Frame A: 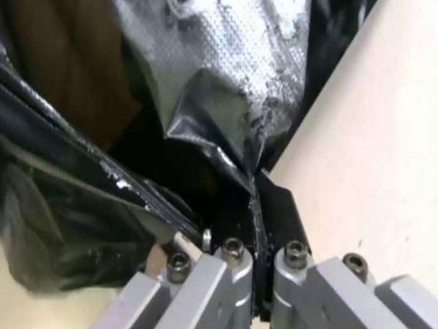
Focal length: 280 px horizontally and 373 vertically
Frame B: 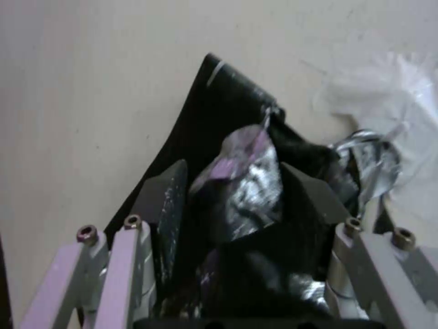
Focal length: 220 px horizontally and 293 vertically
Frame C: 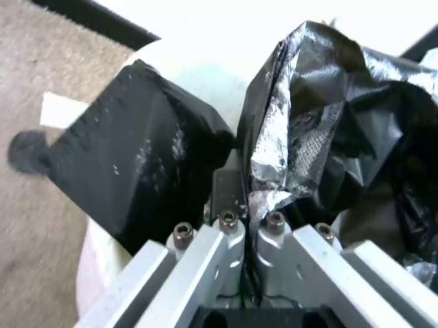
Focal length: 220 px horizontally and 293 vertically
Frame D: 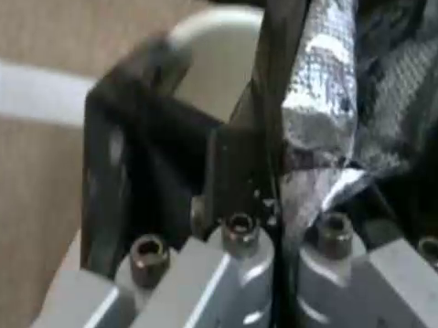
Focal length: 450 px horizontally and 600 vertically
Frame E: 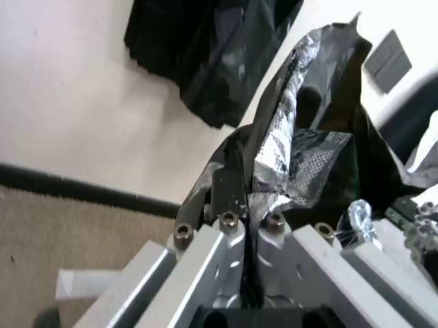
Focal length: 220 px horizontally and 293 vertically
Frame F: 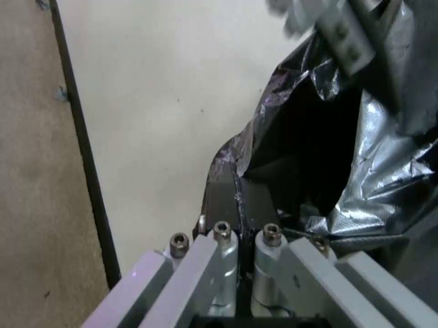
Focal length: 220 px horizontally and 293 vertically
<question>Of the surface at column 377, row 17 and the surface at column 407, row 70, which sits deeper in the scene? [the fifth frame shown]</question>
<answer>surface at column 407, row 70</answer>
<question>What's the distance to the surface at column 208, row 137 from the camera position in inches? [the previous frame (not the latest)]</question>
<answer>24.7</answer>
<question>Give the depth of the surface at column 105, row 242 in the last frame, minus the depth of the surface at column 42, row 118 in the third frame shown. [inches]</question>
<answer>9.6</answer>
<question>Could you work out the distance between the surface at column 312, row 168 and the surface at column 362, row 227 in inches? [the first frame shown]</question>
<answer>4.2</answer>
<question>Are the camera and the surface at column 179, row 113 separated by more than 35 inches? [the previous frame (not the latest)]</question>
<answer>no</answer>
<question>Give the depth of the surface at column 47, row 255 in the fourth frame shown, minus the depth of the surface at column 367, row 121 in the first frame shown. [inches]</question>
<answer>2.4</answer>
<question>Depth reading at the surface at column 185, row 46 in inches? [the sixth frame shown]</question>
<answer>16.9</answer>
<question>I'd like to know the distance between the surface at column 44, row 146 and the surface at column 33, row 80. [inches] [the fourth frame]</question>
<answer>2.4</answer>
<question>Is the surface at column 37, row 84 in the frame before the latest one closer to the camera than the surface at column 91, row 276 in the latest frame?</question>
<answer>yes</answer>
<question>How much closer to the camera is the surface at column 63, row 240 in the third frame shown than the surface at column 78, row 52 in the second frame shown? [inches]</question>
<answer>2.7</answer>
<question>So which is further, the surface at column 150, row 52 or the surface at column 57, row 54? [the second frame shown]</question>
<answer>surface at column 57, row 54</answer>
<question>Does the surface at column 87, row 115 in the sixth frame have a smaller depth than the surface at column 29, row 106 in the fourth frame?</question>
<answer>no</answer>
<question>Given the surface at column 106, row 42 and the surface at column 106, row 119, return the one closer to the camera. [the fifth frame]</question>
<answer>surface at column 106, row 42</answer>
